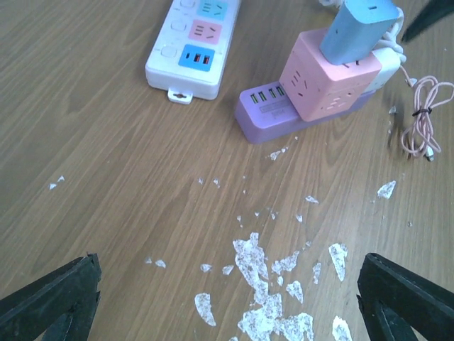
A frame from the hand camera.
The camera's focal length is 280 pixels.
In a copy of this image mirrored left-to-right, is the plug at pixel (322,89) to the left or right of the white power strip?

Left

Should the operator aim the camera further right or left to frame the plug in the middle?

Right

